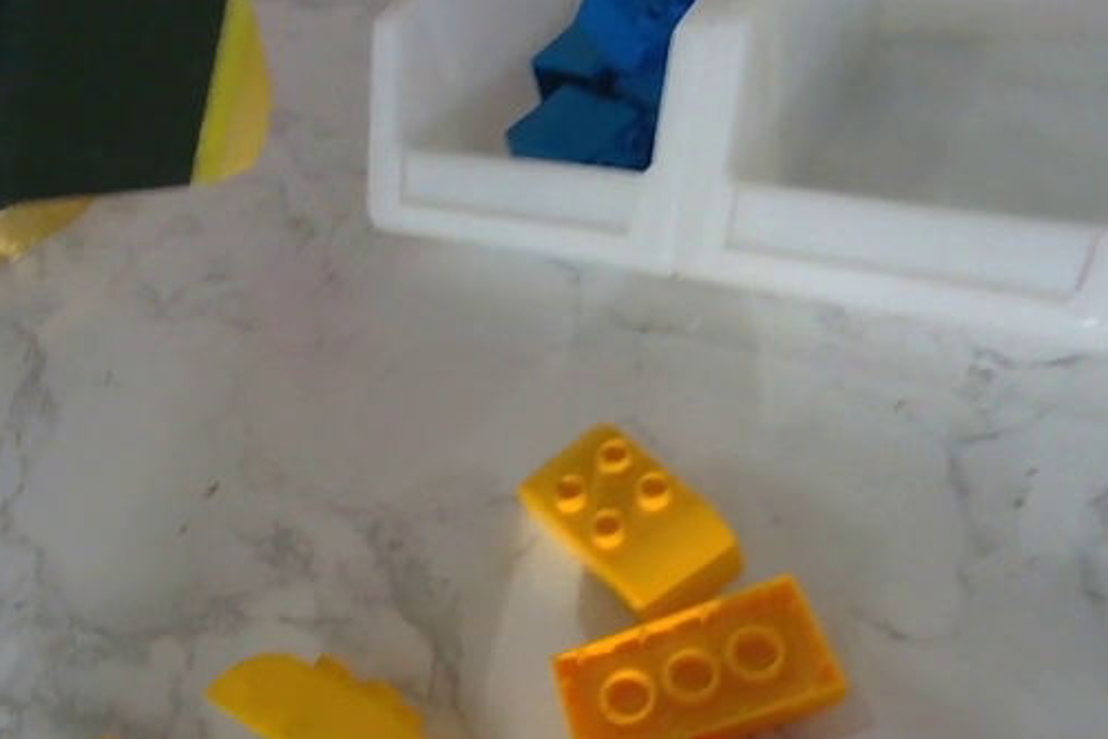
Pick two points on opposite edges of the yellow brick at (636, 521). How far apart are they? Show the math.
Real size: about 3.3 cm
Edge pixels: (591, 569), (678, 478)
Apparent size = sqrt((678 - 591)^2 + (569 - 478)^2) = 126 px
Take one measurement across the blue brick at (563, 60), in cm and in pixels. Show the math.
Real size: about 2.7 cm
Edge pixels: (533, 64), (601, 57)
Apparent size = sqrt((601 - 533)^2 + (64 - 57)^2) = 68 px
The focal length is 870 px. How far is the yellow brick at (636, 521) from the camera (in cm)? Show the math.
Distance from the camera = focal length * real size / apparent size = 870 * 3.3 / 126 = 22.8 cm
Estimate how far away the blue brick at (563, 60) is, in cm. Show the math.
Distance from the camera = focal length * real size / apparent size = 870 * 2.7 / 68 = 34.5 cm
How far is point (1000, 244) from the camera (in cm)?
21.6
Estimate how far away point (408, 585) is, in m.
0.258
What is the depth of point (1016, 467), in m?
0.228
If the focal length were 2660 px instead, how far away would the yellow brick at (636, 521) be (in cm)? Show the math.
Distance from the camera = focal length * real size / apparent size = 2660 * 3.3 / 126 = 69.7 cm
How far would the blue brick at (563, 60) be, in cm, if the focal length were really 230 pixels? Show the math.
Distance from the camera = focal length * real size / apparent size = 230 * 2.7 / 68 = 9.1 cm
